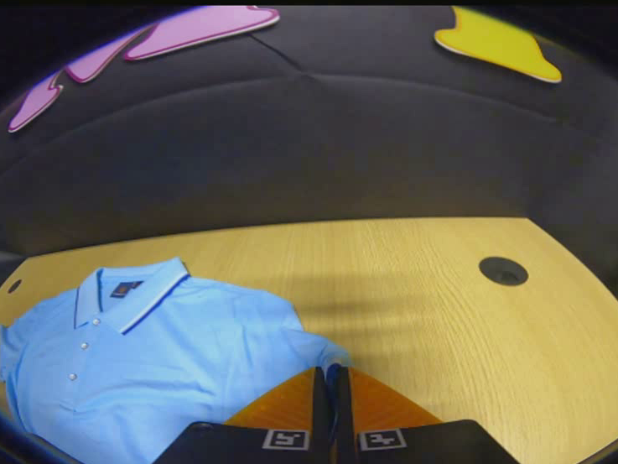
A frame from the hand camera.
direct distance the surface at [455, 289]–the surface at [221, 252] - 28.0 centimetres
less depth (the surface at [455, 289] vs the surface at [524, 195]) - the surface at [455, 289]
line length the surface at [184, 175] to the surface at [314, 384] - 30.1 centimetres
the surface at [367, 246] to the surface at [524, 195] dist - 29.2 centimetres
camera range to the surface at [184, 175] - 30.5 centimetres
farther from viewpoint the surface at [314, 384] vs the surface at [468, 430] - the surface at [314, 384]
